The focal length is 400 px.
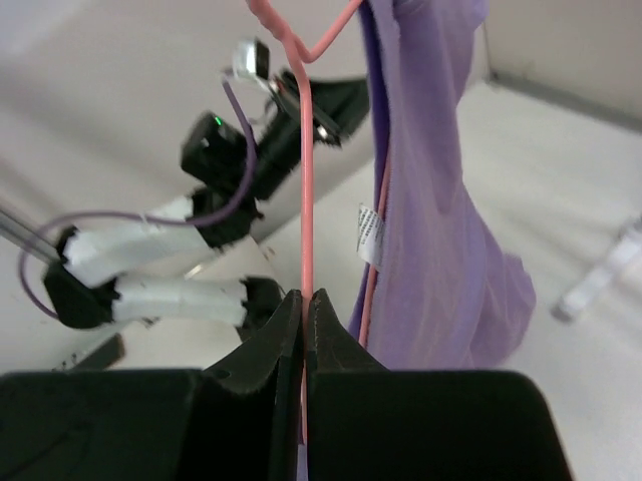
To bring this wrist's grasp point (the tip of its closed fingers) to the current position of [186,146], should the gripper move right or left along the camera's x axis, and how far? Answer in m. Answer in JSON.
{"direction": "left", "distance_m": 0.146}

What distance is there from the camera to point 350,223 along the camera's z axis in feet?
2.835

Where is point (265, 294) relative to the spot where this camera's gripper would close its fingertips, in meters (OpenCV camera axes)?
(-0.091, 0.065, 0.512)

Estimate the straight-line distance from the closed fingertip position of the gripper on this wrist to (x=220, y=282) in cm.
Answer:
52.6

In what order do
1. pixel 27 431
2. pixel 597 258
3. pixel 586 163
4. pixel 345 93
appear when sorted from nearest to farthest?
pixel 27 431, pixel 345 93, pixel 597 258, pixel 586 163

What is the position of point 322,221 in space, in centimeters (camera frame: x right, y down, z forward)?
(-0.1, -4.9, 90.3)

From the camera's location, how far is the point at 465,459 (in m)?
0.029

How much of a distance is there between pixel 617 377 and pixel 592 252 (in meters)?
0.199

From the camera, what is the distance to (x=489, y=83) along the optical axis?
968mm

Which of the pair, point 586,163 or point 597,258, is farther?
point 586,163

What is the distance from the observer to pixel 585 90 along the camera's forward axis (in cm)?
81.2

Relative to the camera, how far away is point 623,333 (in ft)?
1.762

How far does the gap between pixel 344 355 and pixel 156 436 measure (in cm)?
5.7

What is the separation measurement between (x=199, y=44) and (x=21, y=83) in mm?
286

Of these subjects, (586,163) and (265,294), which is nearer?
(265,294)

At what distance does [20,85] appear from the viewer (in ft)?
2.033

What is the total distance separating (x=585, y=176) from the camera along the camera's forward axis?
706 millimetres

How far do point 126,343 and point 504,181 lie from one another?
0.889 m

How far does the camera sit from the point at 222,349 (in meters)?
0.796

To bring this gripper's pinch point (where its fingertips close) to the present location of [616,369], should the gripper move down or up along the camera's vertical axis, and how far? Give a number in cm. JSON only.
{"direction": "down", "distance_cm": 14.7}

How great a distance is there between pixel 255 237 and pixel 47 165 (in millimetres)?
458

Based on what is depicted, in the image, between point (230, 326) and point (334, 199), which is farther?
point (334, 199)

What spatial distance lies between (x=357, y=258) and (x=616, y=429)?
1.558ft

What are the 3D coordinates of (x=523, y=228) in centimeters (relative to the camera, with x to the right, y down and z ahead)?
(35.2, -2.6, 69.3)

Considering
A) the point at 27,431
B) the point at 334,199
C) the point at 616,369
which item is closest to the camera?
the point at 27,431

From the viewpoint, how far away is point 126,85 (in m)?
0.685

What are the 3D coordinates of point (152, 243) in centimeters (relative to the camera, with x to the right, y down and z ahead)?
(-22.1, -0.1, 51.5)
